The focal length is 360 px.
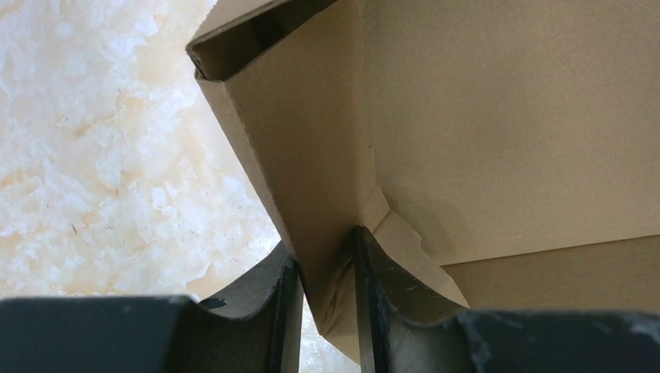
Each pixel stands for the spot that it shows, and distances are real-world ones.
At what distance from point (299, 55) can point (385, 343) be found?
0.068 m

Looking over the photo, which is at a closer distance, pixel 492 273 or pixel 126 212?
pixel 492 273

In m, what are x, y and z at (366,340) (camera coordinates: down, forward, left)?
(0.043, 0.099, -0.010)

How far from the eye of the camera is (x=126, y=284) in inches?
11.05

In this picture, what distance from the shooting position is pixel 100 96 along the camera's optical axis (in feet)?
0.925

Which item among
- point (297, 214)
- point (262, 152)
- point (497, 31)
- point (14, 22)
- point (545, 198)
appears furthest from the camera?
point (14, 22)

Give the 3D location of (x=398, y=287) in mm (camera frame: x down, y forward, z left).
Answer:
(24, 83, -16)

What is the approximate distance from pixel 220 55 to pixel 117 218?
0.260 meters

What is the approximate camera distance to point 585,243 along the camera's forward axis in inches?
7.81

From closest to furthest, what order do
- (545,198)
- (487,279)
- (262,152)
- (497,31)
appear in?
(262,152) < (497,31) < (545,198) < (487,279)

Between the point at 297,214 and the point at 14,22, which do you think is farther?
the point at 14,22

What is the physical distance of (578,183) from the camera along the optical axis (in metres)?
0.177

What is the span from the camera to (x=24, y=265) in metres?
0.309

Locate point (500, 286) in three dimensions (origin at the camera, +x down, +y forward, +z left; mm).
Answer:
(57, 200, -97)

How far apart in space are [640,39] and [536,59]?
0.039 m

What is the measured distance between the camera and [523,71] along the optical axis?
154 millimetres

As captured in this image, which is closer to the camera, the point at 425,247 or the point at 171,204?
the point at 425,247

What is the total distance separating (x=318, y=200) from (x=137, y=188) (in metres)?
0.219

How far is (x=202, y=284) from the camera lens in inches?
10.31

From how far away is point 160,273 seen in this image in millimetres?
272

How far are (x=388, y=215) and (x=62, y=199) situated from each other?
0.279 m

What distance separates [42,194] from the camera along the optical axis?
0.301m

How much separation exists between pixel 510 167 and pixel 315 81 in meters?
0.122
